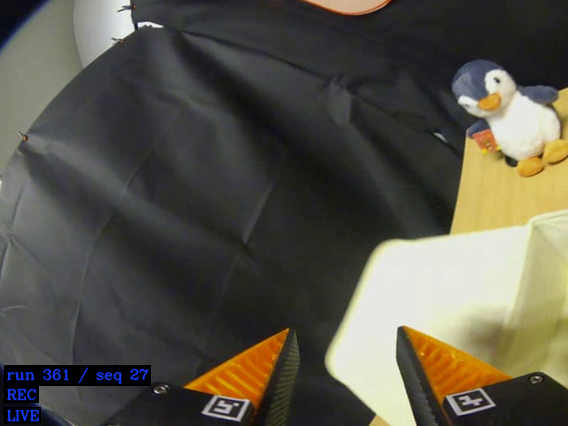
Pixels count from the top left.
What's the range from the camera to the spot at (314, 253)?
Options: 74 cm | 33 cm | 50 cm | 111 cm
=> 74 cm
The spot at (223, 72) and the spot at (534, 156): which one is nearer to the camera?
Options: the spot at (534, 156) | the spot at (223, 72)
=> the spot at (534, 156)
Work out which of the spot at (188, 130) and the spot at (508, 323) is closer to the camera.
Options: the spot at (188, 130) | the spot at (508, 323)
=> the spot at (508, 323)
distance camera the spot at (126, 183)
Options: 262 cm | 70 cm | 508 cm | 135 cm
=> 70 cm
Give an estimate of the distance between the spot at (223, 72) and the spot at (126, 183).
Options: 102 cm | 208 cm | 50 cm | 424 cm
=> 50 cm
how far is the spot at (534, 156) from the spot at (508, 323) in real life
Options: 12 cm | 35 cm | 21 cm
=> 35 cm
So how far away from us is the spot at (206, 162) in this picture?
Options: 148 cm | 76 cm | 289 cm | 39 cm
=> 76 cm
